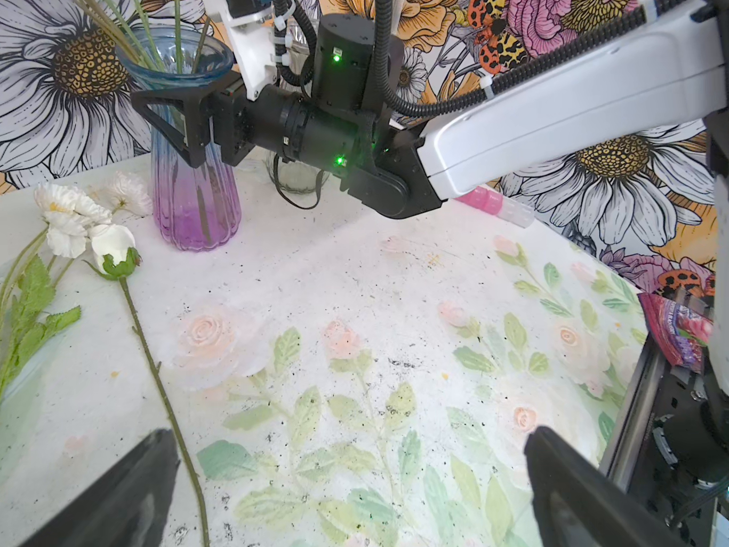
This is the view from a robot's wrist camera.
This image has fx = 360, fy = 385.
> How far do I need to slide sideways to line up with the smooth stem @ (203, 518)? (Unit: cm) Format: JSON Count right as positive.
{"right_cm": -11.9}
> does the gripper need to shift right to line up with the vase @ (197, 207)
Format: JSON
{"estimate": false}
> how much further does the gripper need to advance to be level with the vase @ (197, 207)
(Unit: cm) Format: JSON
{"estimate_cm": 34.1}
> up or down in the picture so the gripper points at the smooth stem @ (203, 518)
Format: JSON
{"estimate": "down"}
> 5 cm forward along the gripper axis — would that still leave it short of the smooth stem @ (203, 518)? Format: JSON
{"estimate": true}
